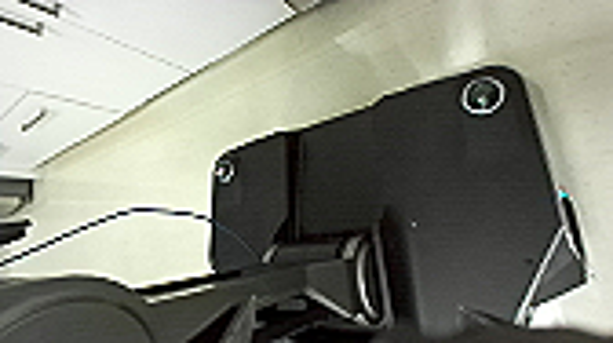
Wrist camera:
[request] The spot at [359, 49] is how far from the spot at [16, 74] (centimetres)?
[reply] 108.6 centimetres.
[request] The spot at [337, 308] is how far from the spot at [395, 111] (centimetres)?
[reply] 31.8 centimetres.
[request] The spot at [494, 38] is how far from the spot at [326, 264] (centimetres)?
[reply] 64.7 centimetres.
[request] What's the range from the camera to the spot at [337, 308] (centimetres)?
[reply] 41.8 centimetres.
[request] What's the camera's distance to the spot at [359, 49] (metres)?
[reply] 0.906 metres.
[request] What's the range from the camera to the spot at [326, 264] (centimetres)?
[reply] 42.4 centimetres.
